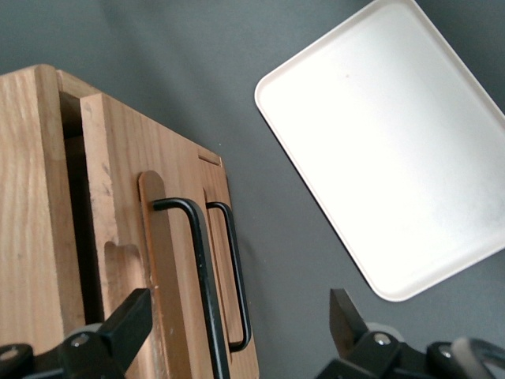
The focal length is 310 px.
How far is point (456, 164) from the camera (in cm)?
41.4
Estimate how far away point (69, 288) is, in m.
0.174
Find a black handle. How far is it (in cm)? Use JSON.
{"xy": [237, 347], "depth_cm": 32.2}
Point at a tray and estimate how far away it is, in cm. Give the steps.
Pixel: (388, 128)
Opposite edges: (330, 31), (475, 262)
Span in the image = sqrt((475 - 330)^2 + (262 - 31)^2) = 273 px
True span ≈ 38.6 cm
Depth = focal length * true span / span in the image = 310 * 38.6 / 273 = 43.8 cm
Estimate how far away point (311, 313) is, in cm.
43.9
